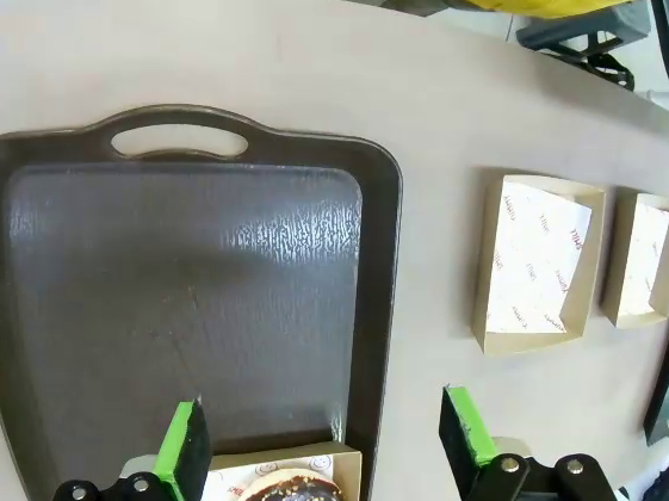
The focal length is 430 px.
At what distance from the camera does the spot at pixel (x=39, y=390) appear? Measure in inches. roughly 9.8 inches
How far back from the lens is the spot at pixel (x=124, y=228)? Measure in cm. roughly 25.4 centimetres
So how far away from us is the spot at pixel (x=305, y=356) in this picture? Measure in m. roughly 0.307 metres
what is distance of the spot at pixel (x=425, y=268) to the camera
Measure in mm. roughly 329 millimetres
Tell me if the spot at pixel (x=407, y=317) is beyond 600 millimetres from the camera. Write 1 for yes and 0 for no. 0
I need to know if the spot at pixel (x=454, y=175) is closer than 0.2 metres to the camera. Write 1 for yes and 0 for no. 0
